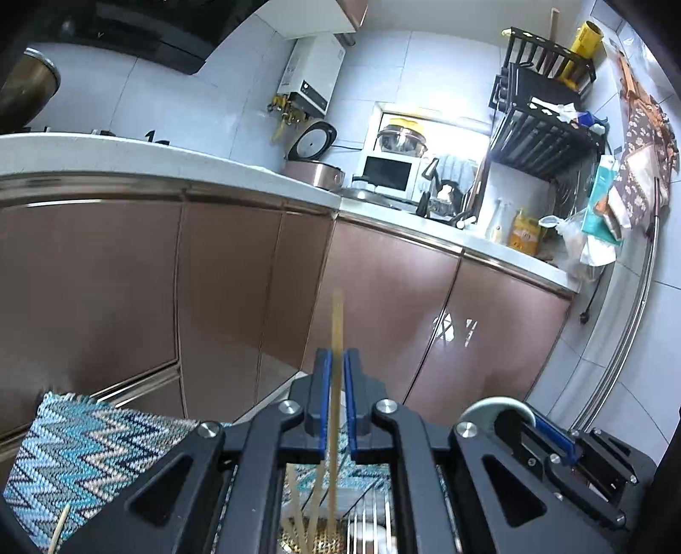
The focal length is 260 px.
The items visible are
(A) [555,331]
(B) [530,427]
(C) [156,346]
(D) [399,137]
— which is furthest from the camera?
(D) [399,137]

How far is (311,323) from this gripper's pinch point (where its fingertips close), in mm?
885

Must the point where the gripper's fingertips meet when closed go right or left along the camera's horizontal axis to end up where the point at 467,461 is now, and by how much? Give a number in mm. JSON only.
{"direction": "right", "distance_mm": 33}

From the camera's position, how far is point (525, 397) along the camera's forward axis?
2.358ft

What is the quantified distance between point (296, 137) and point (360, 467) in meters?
1.397

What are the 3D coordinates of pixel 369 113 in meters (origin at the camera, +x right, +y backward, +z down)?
(0.192, -1.296, -1.030)

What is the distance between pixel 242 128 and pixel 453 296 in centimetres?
113.3

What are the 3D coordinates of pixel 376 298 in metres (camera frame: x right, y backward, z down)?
(0.133, -0.885, 0.039)

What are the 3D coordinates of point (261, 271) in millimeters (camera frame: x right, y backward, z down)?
(-185, -619, -37)

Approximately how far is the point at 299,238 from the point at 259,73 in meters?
0.935

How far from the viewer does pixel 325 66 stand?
106.6 cm

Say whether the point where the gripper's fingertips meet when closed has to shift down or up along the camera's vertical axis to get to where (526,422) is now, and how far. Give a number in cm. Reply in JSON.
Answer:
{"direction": "down", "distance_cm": 4.2}

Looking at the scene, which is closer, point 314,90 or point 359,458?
point 359,458

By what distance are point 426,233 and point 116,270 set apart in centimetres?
79.9

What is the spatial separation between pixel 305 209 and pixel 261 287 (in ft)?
0.819

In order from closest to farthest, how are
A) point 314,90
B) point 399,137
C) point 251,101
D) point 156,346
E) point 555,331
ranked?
point 156,346
point 555,331
point 251,101
point 314,90
point 399,137

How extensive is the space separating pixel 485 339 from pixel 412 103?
4.331 ft

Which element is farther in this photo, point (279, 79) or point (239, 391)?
point (279, 79)

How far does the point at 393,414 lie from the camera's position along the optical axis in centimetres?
6.9

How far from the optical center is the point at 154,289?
0.351 metres

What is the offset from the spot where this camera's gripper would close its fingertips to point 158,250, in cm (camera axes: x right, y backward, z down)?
(-27.9, -20.7, -9.2)

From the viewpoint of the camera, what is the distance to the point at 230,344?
590 mm

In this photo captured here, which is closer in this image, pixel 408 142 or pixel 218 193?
pixel 218 193

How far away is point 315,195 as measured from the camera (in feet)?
2.327

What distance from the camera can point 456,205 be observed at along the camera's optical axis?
1.146 meters

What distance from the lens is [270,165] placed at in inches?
49.64

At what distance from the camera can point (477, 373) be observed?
2.573ft
